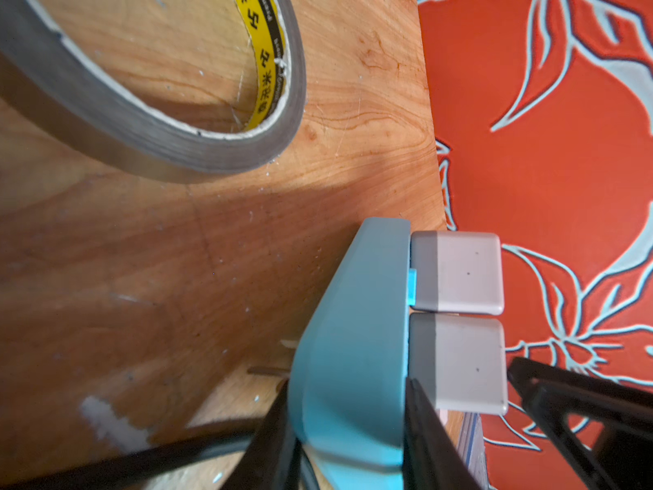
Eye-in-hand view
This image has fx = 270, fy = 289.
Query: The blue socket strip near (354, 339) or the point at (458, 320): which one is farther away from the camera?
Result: the point at (458, 320)
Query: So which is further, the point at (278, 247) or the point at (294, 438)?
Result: the point at (278, 247)
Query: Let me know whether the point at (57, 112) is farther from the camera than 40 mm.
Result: yes
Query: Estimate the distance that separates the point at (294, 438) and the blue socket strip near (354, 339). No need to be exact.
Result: approximately 31 mm
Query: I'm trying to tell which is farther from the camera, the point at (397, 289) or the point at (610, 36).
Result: the point at (610, 36)
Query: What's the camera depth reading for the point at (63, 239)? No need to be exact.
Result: approximately 70 mm
